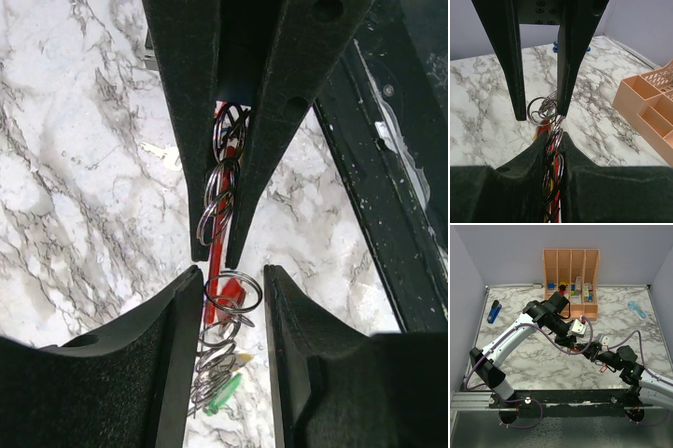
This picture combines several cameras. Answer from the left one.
In this picture, how far from the camera is the spot at (328, 83)? Roughly is fine. -> Close to 40 centimeters.
20 centimeters — is the spot at (11, 154) closer than that to the camera? Yes or no? -> No
Which is closer: the spot at (143, 365), the spot at (386, 39)? -> Pretty sure it's the spot at (143, 365).
Estimate the extra distance from the camera to the spot at (404, 277) compared with the spot at (303, 44). Roughly is fine. -> Around 28 centimeters deeper.
